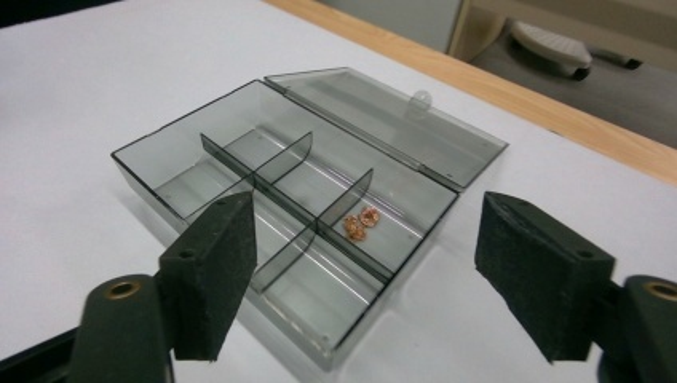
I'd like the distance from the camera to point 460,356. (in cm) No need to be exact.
19 cm
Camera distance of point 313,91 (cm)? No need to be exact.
33 cm
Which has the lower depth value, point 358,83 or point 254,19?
point 358,83
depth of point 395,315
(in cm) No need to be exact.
20 cm
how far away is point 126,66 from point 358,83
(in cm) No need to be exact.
24 cm
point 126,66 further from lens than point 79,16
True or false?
false
